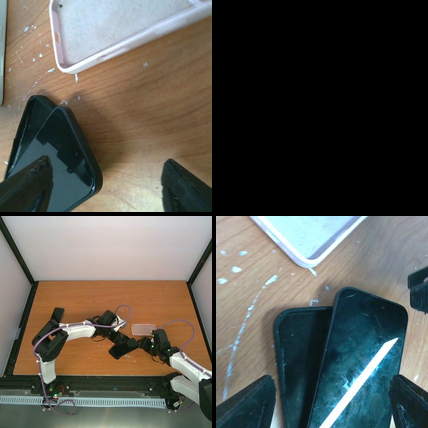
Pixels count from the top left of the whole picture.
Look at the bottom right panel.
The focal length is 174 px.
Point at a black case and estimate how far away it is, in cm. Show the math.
Location: (298, 361)
Edge pixels: (282, 411), (305, 307)
Size in the image = √((305 − 282)² + (411 − 307)²) = 107 px
Actual size ≈ 7.7 cm
Distance from the camera = focal length × actual size / size in the image = 174 × 7.7 / 107 = 12.5 cm
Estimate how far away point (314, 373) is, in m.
0.131
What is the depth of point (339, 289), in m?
0.159
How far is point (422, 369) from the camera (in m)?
0.200
